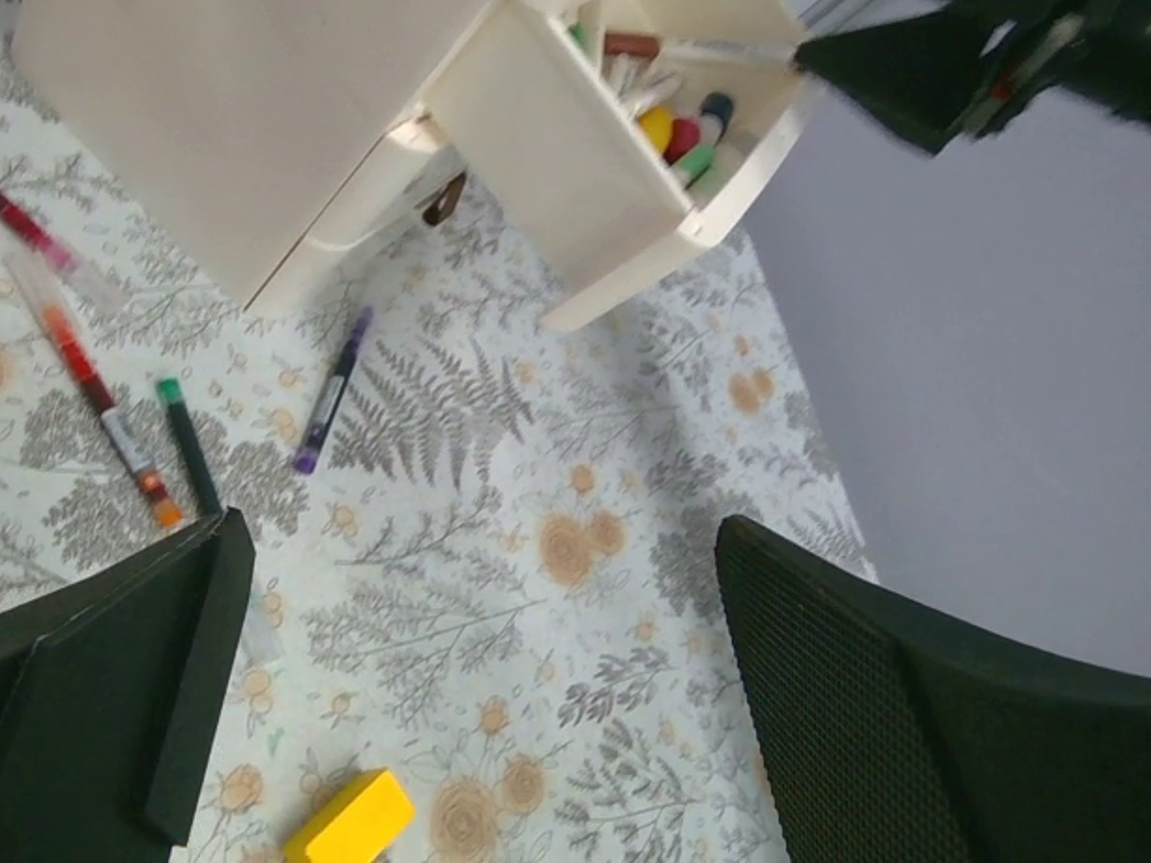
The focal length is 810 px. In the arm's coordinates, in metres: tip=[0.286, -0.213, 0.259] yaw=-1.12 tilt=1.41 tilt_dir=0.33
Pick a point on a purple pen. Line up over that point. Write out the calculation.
Purple pen: pixel (324, 414)
Spot straight below the gripper: (119, 700)
Gap right in the image ~ 0.071 m
Gap up in the image ~ 0.151 m
Image right, in the arm's axes = (cos(yaw), sin(yaw)) = (cos(-1.12), sin(-1.12)) = (0.436, -0.900)
Image up, in the arm's axes = (-sin(yaw), cos(yaw)) = (0.900, 0.436)
Move = gap right * image right + gap up * image up = 0.071 * (0.436, -0.900) + 0.151 * (0.900, 0.436) = (0.167, 0.002) m
New position = tip + move = (0.286, -0.213) + (0.167, 0.002) = (0.453, -0.211) m
Length of the move = sqrt(0.167**2 + 0.002**2) = 0.167 m
Already lined up (within 0.02 m)? 0.167 >= 0.02, so no
